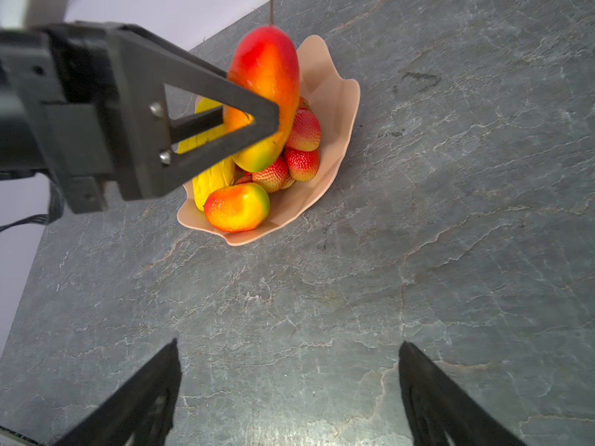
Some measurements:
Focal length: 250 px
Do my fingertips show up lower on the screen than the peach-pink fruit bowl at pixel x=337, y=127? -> Yes.
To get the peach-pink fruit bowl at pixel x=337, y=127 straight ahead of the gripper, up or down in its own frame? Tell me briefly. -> It's up in the gripper's frame.
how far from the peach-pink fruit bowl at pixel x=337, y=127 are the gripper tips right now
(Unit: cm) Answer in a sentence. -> From the fingertips, the distance to the peach-pink fruit bowl at pixel x=337, y=127 comes to 23 cm.
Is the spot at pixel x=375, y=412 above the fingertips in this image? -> No.
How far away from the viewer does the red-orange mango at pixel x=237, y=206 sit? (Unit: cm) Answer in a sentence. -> The z-distance from the camera to the red-orange mango at pixel x=237, y=206 is 24 cm.
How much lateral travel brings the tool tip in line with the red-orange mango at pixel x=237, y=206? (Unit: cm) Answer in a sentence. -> To line the gripper up with the red-orange mango at pixel x=237, y=206, it needs to move 5 cm left.
